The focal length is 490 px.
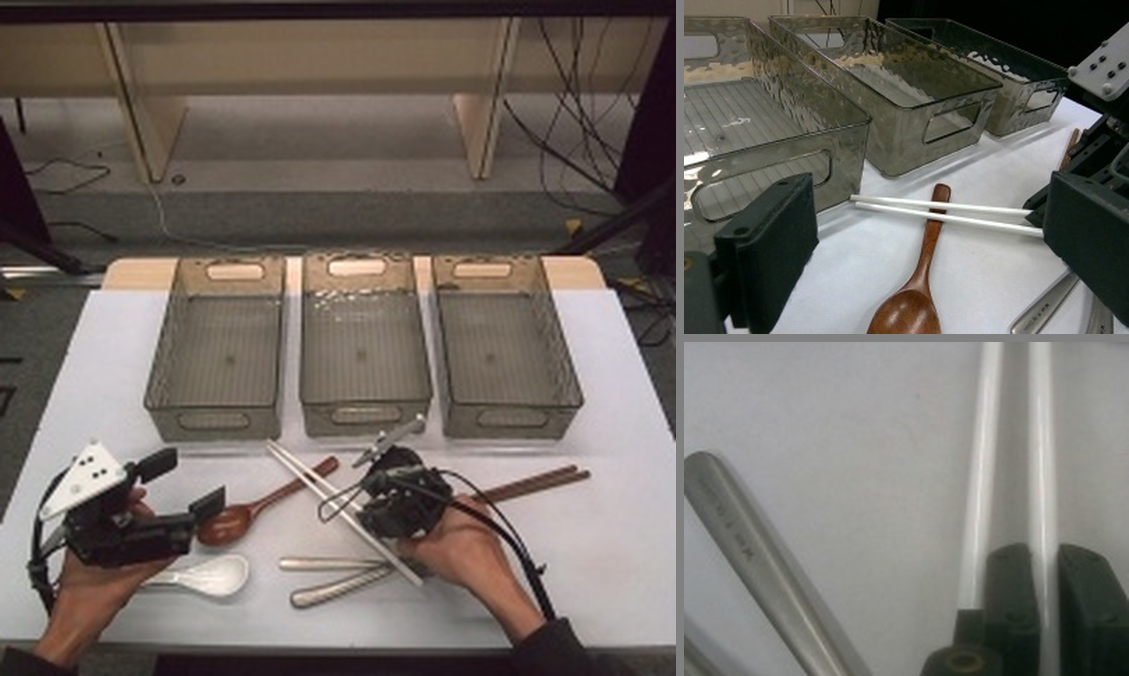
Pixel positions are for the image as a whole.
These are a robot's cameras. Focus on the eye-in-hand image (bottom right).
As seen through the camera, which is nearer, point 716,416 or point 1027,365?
point 1027,365

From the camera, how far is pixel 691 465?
0.149 m

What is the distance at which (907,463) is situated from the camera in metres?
0.133

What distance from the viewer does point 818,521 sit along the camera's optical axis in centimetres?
13.6

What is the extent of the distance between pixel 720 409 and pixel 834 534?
0.175 feet

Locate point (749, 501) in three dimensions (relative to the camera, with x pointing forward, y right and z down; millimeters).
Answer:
(144, -42, -2)

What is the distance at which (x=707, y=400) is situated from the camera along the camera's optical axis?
157 mm

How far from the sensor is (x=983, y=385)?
133mm

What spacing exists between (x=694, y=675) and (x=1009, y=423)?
0.336 ft

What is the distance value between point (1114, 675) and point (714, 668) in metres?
0.105

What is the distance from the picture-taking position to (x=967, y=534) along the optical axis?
123 millimetres

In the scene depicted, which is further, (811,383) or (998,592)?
(811,383)

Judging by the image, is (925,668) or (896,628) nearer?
(925,668)

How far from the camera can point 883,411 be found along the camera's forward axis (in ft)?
0.458

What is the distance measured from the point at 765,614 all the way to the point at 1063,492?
0.083m

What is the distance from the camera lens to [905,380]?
0.460ft

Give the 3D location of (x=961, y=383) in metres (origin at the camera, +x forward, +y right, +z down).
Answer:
(0.135, 0.015, -0.034)
